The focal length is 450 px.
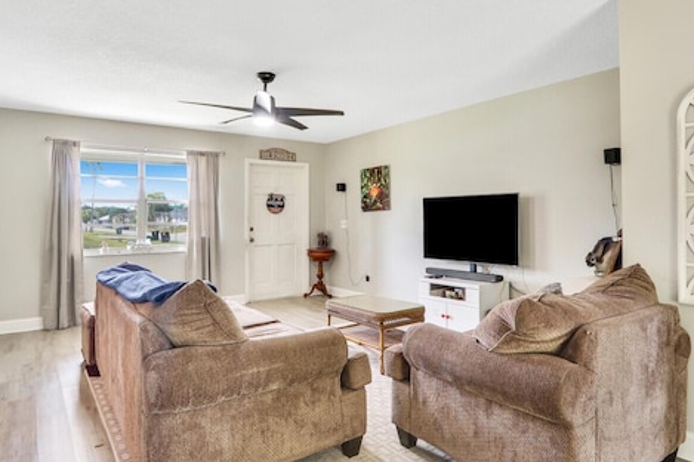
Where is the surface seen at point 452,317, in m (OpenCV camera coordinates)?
(1.09, 0.88, 4.70)

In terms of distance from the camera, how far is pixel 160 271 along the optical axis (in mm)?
5994

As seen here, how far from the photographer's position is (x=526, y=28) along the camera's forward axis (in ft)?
9.42

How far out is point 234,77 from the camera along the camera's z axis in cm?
388

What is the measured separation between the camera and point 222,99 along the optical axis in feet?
15.1

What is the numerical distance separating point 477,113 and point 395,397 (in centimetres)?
343

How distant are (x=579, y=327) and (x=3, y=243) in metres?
5.69

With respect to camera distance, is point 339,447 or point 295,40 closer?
point 339,447

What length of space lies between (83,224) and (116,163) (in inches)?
33.2

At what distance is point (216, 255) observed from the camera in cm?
624

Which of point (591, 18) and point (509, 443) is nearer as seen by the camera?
point (509, 443)

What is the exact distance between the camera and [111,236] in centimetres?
572

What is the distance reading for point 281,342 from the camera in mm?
2119

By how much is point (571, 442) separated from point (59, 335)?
5.12 metres

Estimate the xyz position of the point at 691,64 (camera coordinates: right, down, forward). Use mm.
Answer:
(1759, -851, 2202)

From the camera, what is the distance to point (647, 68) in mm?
2355

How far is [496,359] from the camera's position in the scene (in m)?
1.84

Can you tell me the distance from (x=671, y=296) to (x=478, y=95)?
281cm

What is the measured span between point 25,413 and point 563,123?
4710 millimetres

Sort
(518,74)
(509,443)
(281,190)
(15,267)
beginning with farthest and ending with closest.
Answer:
(281,190), (15,267), (518,74), (509,443)

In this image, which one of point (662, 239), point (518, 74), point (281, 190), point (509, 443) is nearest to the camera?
point (509, 443)

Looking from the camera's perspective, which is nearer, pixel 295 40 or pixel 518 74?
pixel 295 40

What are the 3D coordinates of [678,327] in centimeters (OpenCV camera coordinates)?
(163, 47, 221)
